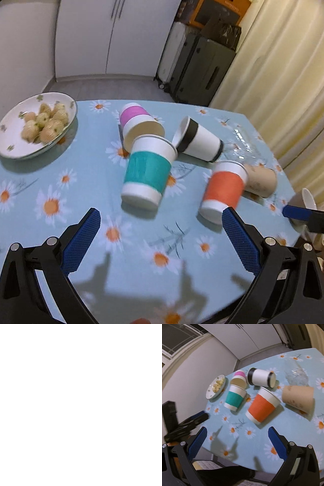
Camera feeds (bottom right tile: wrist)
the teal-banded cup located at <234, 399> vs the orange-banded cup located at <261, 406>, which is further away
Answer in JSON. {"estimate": "teal-banded cup"}
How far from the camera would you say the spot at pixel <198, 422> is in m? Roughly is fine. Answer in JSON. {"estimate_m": 0.16}
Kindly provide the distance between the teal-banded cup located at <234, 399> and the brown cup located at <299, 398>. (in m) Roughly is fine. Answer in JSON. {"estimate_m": 0.22}
